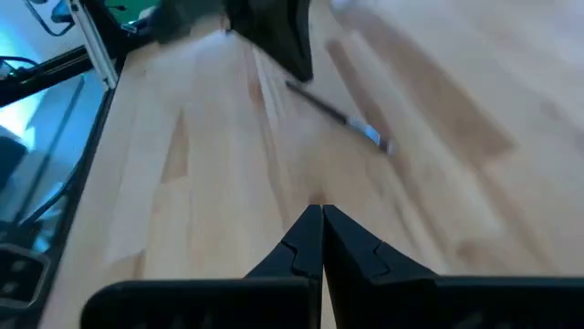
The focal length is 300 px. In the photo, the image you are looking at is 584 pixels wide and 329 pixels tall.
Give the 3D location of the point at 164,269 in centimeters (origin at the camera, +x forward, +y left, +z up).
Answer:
(23.8, 10.8, -8.4)

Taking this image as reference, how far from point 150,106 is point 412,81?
13.06 inches

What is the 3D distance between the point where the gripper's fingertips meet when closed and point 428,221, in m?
0.120

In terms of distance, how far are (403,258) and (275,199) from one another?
18.5cm

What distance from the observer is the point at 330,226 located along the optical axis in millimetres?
87

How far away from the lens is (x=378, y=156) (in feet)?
0.791

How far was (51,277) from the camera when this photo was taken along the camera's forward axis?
0.864ft

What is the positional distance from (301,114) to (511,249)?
0.202 meters

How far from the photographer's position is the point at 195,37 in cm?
49.0

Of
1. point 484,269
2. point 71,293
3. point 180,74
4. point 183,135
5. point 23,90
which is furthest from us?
point 23,90

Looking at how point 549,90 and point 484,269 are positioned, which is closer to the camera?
point 484,269

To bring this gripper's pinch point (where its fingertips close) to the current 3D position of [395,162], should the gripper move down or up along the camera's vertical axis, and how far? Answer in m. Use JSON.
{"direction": "up", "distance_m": 0.021}

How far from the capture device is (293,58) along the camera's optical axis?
24.6 centimetres

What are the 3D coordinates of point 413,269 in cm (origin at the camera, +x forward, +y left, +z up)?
(6.2, -2.4, -2.2)

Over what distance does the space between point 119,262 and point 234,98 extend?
0.678 feet

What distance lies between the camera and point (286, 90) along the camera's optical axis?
33.0 cm

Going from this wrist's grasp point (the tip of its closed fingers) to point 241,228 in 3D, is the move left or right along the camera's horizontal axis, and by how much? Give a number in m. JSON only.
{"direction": "left", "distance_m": 0.056}

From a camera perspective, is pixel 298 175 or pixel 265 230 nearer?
pixel 265 230

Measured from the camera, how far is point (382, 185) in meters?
0.225

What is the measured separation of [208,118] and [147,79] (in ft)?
0.600

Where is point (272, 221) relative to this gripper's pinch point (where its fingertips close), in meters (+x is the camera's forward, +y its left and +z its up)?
(0.126, 0.031, -0.026)

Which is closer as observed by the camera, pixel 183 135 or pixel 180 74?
pixel 183 135

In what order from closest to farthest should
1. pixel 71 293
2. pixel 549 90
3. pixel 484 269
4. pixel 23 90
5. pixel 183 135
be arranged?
1. pixel 484 269
2. pixel 549 90
3. pixel 71 293
4. pixel 183 135
5. pixel 23 90

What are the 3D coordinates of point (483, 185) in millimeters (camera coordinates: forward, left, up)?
(201, -127, -14)

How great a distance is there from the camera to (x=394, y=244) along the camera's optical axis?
196mm

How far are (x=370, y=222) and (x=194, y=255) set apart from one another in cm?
14.1

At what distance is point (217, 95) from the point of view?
1.201 feet
